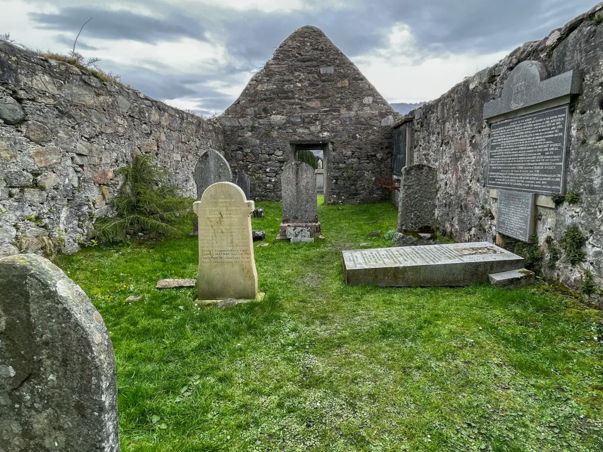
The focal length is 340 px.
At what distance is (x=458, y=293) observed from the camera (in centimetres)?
395

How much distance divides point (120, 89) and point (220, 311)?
502 cm

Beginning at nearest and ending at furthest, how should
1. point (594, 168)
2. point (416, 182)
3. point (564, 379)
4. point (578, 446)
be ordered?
point (578, 446)
point (564, 379)
point (594, 168)
point (416, 182)

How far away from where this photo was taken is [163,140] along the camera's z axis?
806 cm

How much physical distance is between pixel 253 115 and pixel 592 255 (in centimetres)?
1114

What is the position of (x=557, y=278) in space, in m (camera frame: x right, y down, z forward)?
(2.95, 0.61, 3.85)

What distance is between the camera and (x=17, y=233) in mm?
4440

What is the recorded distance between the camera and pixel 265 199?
13.1 metres

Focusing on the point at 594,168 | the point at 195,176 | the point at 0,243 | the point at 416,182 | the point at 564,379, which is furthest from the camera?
the point at 195,176

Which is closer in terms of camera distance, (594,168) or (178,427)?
(178,427)

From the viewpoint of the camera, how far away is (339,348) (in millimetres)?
2986

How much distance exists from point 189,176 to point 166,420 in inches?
329

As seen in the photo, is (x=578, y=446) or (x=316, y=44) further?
(x=316, y=44)

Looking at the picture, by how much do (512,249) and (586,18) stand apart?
2734 millimetres

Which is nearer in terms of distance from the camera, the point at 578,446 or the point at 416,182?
the point at 578,446

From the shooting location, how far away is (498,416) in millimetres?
2094

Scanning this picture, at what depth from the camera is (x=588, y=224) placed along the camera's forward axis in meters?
3.41

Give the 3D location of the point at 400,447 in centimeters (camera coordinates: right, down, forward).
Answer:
(56, 125, 192)

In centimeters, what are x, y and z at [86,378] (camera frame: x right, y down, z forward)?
(-86, 61, 139)

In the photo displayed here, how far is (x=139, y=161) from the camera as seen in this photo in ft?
22.1

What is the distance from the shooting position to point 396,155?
11.5 m

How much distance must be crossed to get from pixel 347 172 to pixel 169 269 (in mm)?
8773

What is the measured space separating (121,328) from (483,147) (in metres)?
5.60
